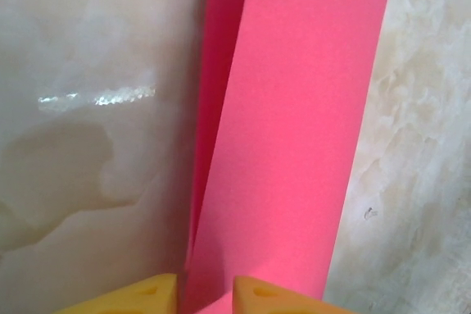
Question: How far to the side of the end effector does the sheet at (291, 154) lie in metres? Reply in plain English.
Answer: It comes to 0.033 m to the right.

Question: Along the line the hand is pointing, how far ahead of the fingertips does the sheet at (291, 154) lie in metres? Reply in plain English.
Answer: About 0.047 m.

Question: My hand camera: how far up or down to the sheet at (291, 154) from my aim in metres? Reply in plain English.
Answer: It's 0.023 m up.

